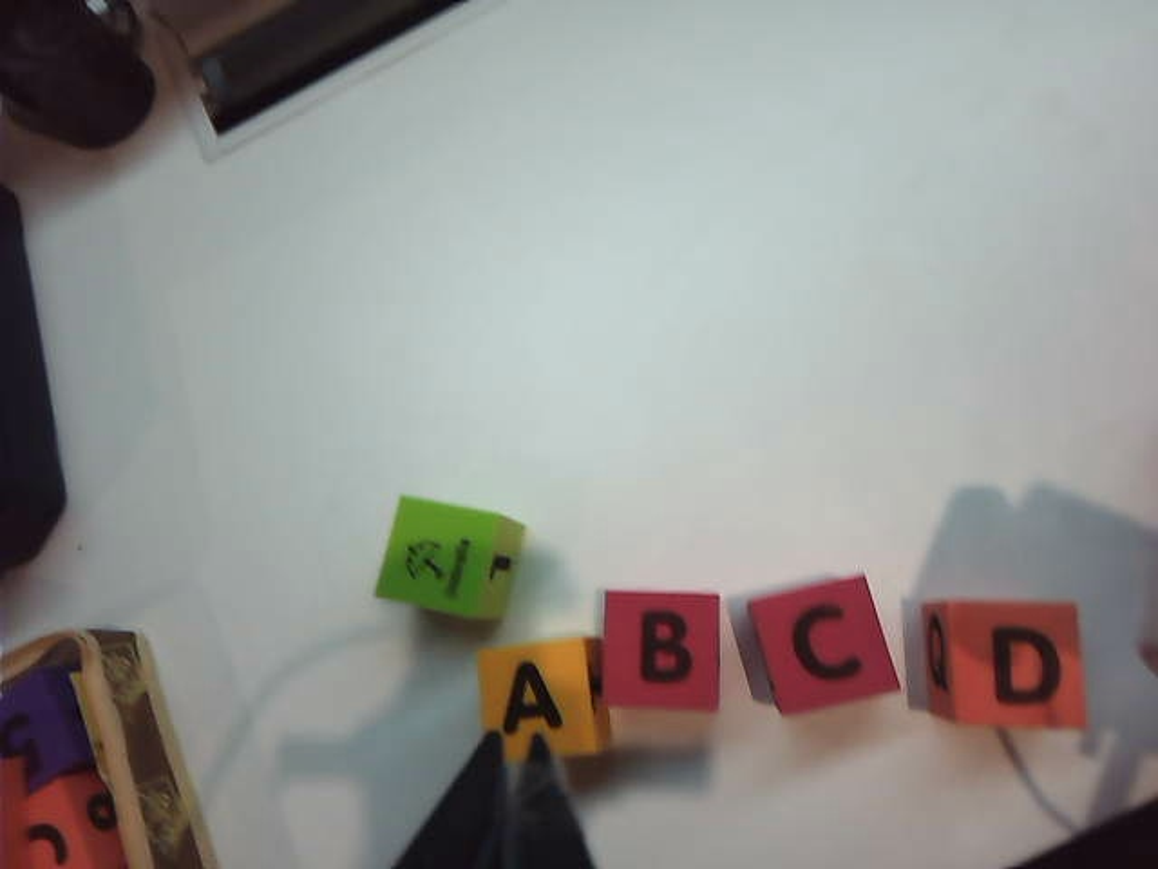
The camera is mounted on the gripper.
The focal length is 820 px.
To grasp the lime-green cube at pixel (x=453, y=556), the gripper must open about 6 cm.
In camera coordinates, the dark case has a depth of 46 cm.
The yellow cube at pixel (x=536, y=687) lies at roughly 36 cm from the camera.
